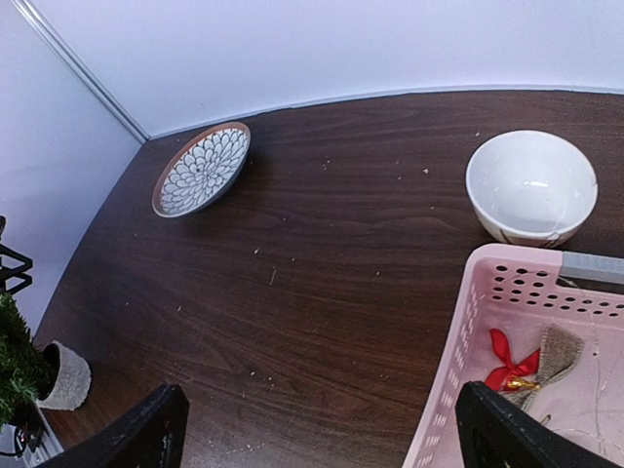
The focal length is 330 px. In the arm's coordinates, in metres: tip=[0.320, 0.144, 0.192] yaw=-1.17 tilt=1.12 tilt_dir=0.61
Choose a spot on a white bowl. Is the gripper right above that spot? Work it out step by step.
White bowl: at (531, 186)
Spot straight below the gripper: (414, 429)
Gap right in the picture ≈ 0.152 m
Gap up in the picture ≈ 0.185 m
Picture right, in the arm's axes = (cos(yaw), sin(yaw)) = (cos(-1.17), sin(-1.17)) = (0.390, -0.921)
Picture up, in the arm's axes = (-sin(yaw), cos(yaw)) = (0.921, 0.390)
Move = gap right × picture right + gap up × picture up = 0.152 × (0.390, -0.921) + 0.185 × (0.921, 0.390) = (0.230, -0.068) m
Goal = tip + move = (0.320, 0.144) + (0.230, -0.068) = (0.550, 0.076) m
Distance to move = √(0.230² + (-0.068)²) = 0.240 m
Lined up (within 0.02 m)? 0.240 ≥ 0.02, so no
